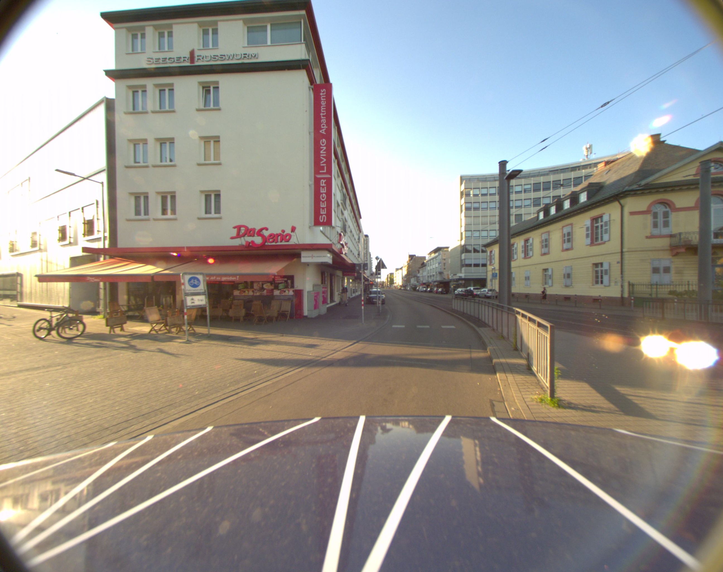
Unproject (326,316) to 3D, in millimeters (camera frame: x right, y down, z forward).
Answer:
(-2137, 1583, 14759)

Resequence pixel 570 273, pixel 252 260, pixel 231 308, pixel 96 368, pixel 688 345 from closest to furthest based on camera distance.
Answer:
1. pixel 96 368
2. pixel 688 345
3. pixel 252 260
4. pixel 231 308
5. pixel 570 273

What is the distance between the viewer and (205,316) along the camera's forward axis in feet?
43.7

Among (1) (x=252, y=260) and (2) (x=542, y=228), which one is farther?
(2) (x=542, y=228)

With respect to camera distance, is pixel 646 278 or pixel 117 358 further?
pixel 646 278

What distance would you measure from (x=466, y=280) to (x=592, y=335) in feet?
205

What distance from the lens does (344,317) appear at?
46.6 feet

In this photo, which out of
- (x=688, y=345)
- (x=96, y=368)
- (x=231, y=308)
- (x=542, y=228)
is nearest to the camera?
(x=96, y=368)

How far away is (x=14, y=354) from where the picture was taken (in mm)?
7032

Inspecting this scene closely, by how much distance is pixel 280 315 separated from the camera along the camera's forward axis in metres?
11.7

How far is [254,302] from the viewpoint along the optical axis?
41.2 feet

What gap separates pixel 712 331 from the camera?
8.96 m

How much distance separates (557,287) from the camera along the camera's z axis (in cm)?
2766

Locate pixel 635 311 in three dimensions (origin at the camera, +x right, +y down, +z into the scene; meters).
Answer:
(18.10, 1.48, 16.83)

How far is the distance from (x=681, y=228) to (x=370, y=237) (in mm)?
51720

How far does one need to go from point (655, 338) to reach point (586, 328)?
1.85 meters

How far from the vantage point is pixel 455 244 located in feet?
213

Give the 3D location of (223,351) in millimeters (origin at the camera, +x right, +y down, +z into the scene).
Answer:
(-3899, 1731, 7077)

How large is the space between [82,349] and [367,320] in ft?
33.7

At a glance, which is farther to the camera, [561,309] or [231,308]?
[561,309]

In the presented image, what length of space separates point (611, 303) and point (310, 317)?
81.4 ft

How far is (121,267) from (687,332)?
2279 cm

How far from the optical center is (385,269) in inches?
647
